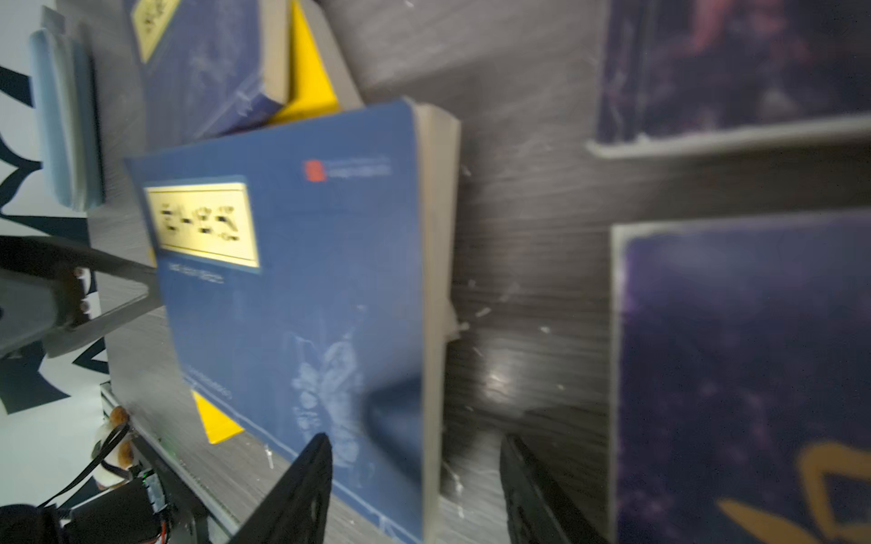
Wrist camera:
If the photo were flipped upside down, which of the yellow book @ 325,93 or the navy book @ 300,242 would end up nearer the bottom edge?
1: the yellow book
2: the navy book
1: the yellow book
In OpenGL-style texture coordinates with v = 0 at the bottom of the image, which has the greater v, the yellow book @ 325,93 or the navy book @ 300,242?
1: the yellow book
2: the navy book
1: the yellow book
